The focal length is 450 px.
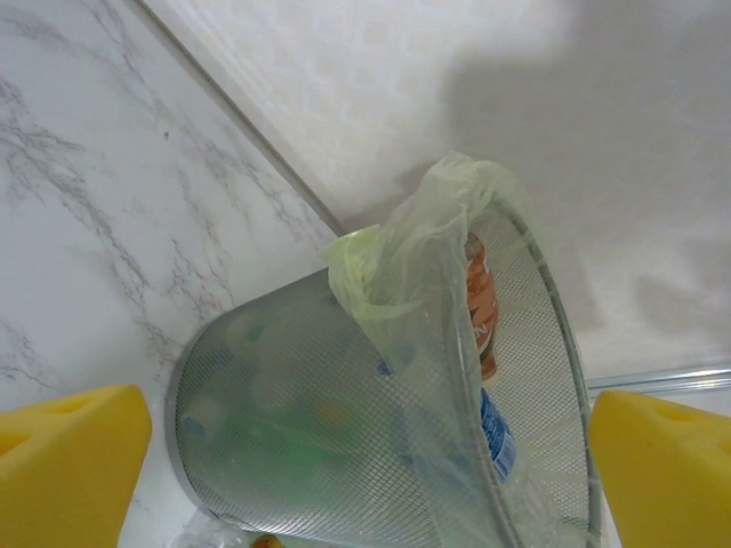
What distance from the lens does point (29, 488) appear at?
6.4 centimetres

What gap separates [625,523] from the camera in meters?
0.083

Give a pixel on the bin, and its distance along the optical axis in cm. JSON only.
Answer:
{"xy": [343, 422], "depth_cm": 25.1}

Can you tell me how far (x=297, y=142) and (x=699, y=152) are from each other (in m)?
0.463

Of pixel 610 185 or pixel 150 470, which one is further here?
pixel 610 185

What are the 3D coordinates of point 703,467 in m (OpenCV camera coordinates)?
(0.049, 0.028, 0.064)

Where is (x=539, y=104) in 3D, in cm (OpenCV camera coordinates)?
(18.9, -18.0, 47.7)

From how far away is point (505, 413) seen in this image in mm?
418

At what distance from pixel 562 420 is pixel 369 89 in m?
0.395

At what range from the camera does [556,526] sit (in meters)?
0.320

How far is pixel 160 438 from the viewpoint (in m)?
0.366

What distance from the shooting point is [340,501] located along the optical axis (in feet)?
0.860

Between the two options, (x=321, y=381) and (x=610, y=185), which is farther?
(x=610, y=185)

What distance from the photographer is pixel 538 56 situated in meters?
0.440

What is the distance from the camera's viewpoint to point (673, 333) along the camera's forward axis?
718 mm

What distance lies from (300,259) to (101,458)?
49.1 centimetres

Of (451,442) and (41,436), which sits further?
(451,442)

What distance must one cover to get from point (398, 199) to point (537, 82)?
0.230 meters
